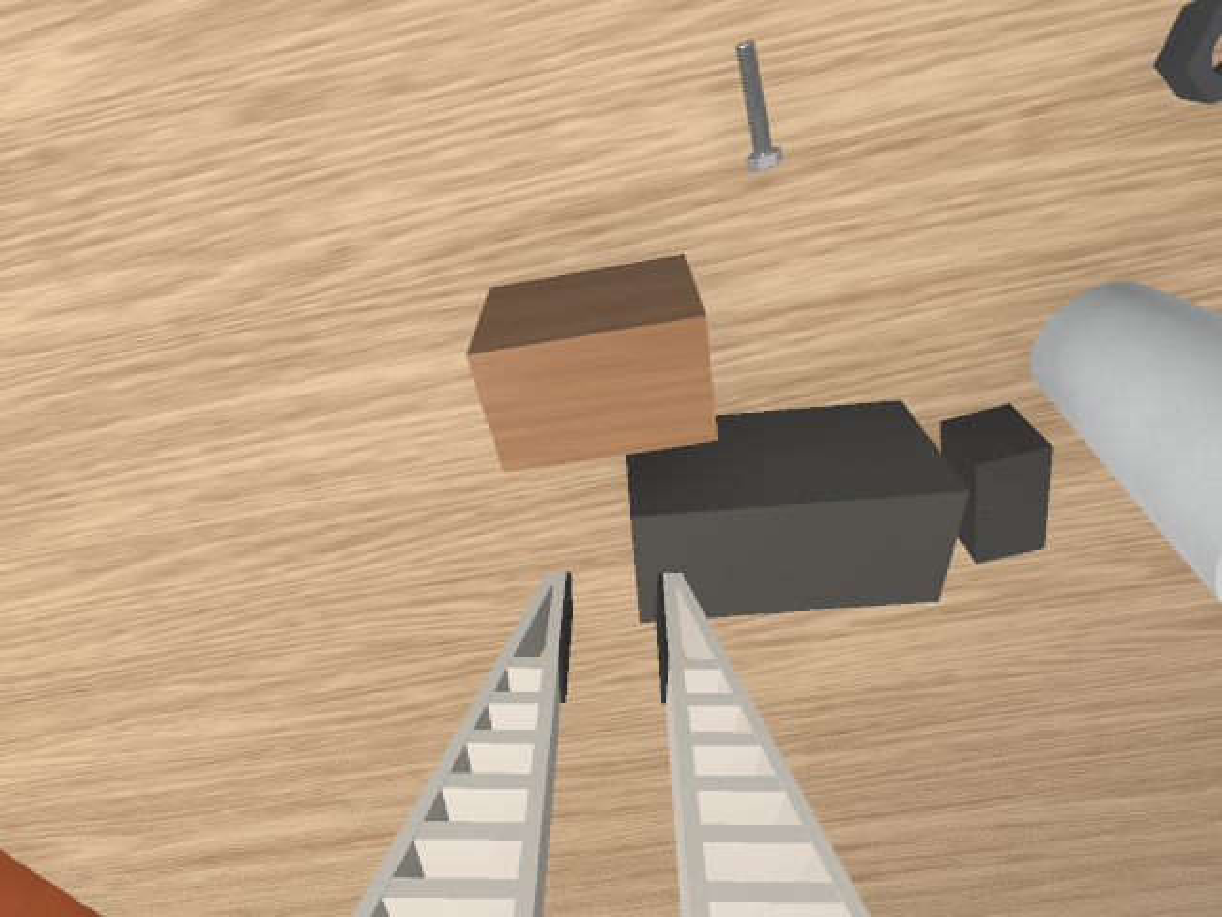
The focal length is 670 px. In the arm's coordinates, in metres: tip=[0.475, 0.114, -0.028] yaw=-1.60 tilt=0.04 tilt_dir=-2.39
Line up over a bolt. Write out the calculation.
Bolt: at (757, 109)
Where the gripper would land: (608, 427)
Gap right in the image: about 0.044 m
Gap up in the image: about 0.080 m
Image right, in the arm's axes = (cos(yaw), sin(yaw)) = (cos(-1.60), sin(-1.60)) = (-0.029, -1.000)
Image up, in the arm's axes = (-sin(yaw), cos(yaw)) = (1.000, -0.029)
Move = gap right * image right + gap up * image up = 0.044 * (-0.029, -1.000) + 0.080 * (1.000, -0.029) = (0.079, -0.046) m
Target = tip + move = (0.475, 0.114) + (0.079, -0.046) = (0.554, 0.068) m
Distance to move = sqrt(0.079^2 + (-0.046)^2) = 0.091 m
Lined up before the move (within 0.02 m)? 0.091 >= 0.02, so no
